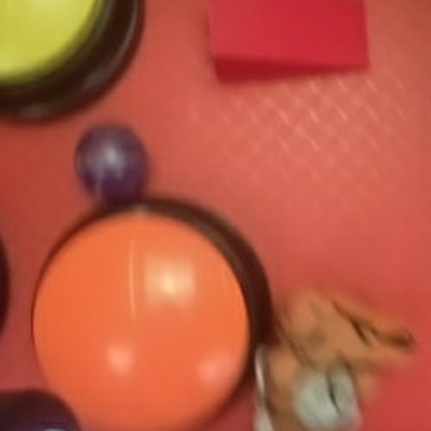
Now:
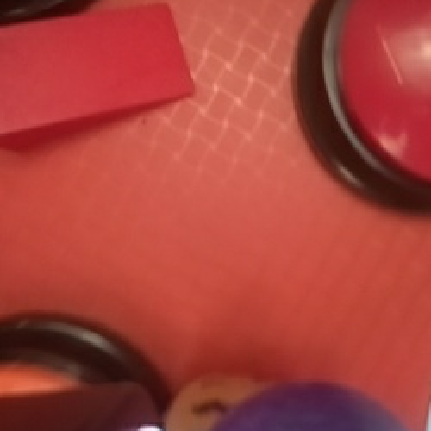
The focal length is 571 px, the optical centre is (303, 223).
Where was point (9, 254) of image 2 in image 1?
[191, 157]
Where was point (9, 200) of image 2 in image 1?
[203, 115]
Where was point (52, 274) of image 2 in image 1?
[221, 182]
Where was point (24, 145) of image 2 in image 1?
[231, 74]
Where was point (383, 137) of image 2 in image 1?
out of view
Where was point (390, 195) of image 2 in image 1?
out of view
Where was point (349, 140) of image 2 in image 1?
out of view
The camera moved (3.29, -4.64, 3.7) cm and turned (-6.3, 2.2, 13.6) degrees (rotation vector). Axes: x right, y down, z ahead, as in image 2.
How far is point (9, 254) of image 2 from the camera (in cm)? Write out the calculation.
Same point in image 1: (191, 157)
Lens distortion: too large to triangulate
Depth ≈ 17.3 cm
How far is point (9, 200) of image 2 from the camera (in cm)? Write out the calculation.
Same point in image 1: (203, 115)
Lens distortion: too large to triangulate
Depth ≈ 17.3 cm
